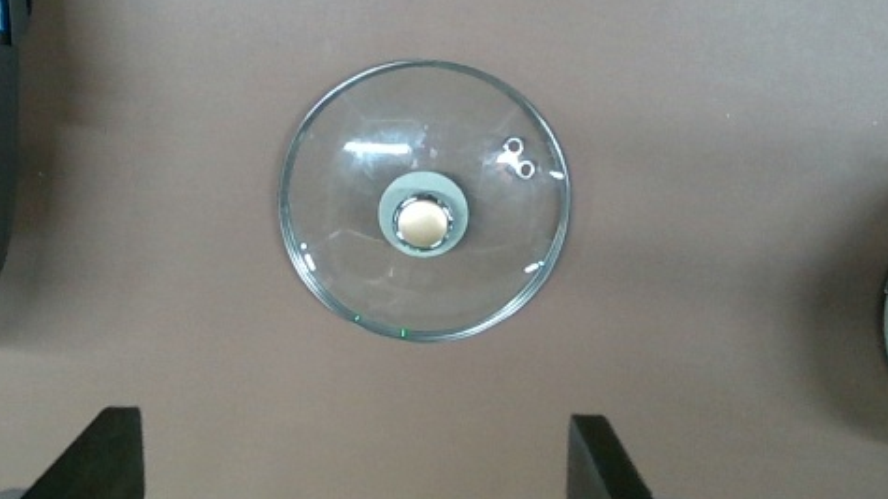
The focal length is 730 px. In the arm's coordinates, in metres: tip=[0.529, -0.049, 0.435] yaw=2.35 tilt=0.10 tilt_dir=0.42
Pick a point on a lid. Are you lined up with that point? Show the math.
Lid: at (427, 182)
Where the gripper would land: (409, 157)
Gap right in the picture: about 0.015 m
Gap up in the picture: about -0.016 m
Picture right, in the arm's axes = (cos(yaw), sin(yaw)) = (cos(2.35), sin(2.35)) = (-0.703, 0.711)
Picture up, in the arm's axes = (-sin(yaw), cos(yaw)) = (-0.711, -0.703)
Move = gap right * picture right + gap up * picture up = 0.015 * (-0.703, 0.711) + (-0.016) * (-0.711, -0.703) = (0.001, 0.022) m
New position = tip + move = (0.529, -0.049) + (0.001, 0.022) = (0.530, -0.027) m
Length of the move = sqrt(0.001^2 + 0.022^2) = 0.022 m
Lined up (within 0.02 m)? 0.022 >= 0.02, so no
